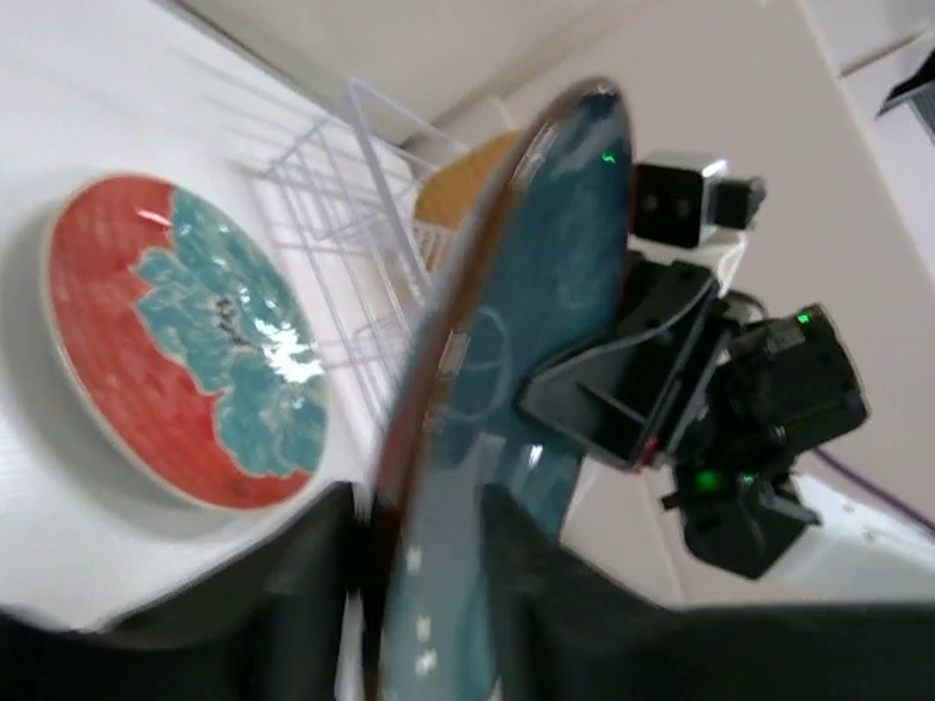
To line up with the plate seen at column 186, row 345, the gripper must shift left.
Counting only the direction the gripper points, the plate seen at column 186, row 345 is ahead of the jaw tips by 21 cm.
